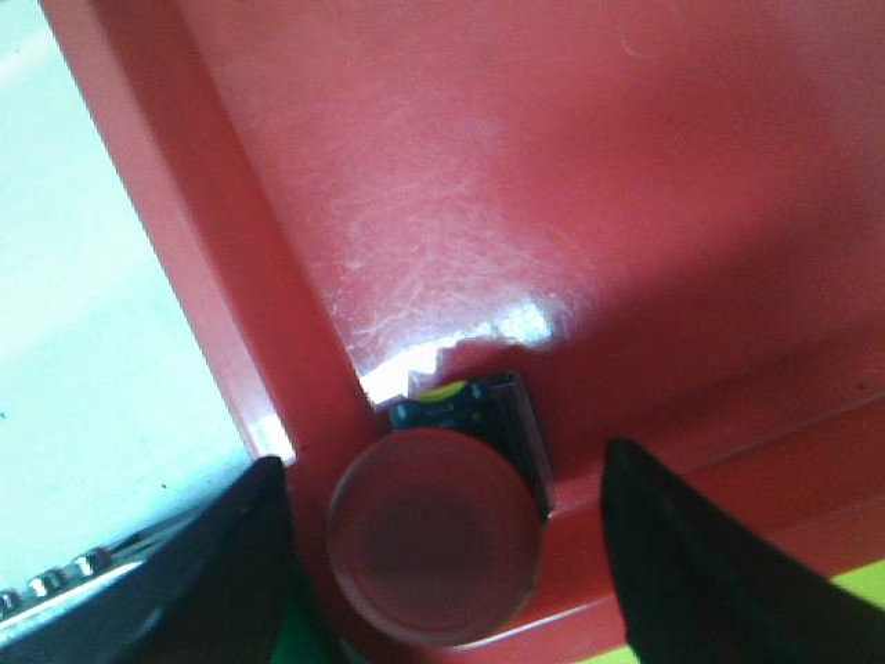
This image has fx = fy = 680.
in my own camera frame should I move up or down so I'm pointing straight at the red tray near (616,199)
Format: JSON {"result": "up"}
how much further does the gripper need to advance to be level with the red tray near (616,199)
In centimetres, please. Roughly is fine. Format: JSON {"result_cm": 8}
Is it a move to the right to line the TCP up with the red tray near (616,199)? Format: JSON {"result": true}
